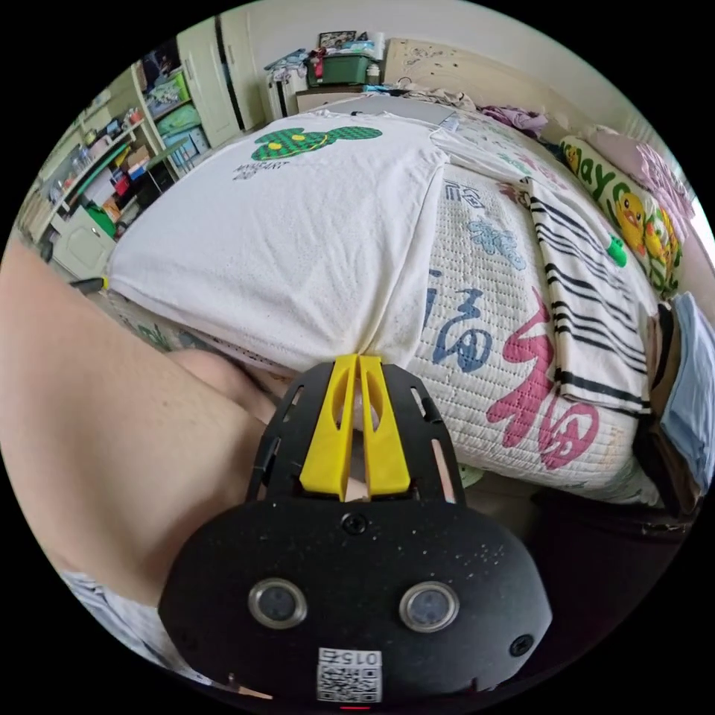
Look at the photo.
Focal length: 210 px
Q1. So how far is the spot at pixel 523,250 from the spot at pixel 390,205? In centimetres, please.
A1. It's about 20.8cm.

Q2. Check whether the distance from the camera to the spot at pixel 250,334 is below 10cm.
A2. nope

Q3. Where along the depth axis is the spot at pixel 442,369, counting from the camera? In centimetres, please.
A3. It's 19.6cm away.

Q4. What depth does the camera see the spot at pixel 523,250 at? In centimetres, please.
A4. 23.2cm or so.

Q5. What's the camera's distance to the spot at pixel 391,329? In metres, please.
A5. Estimated at 0.196m.

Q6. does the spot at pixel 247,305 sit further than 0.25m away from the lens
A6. nope

